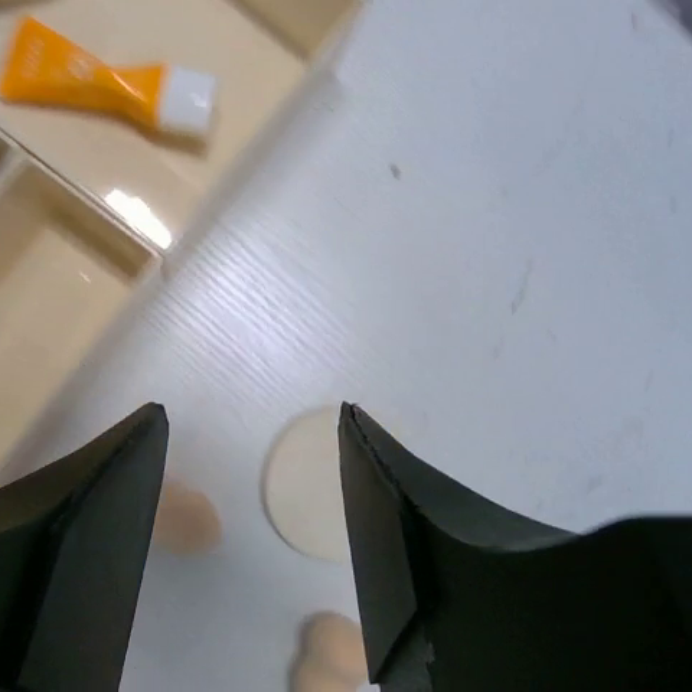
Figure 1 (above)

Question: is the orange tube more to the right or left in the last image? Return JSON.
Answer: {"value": "left"}

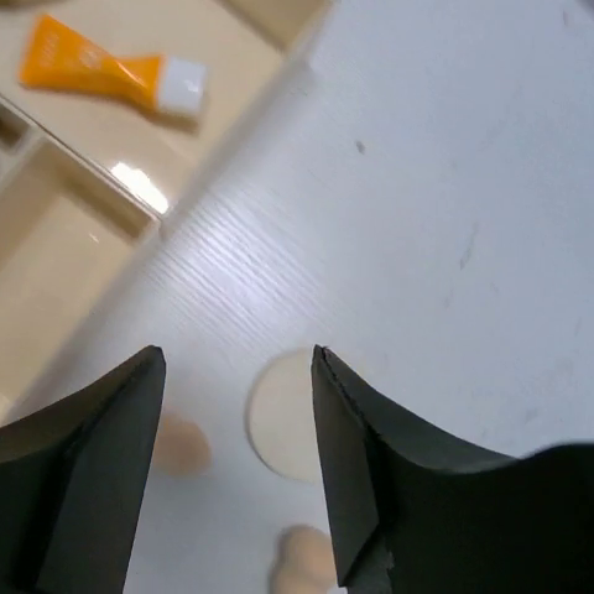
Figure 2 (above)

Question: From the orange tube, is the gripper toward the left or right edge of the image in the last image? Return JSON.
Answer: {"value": "right"}

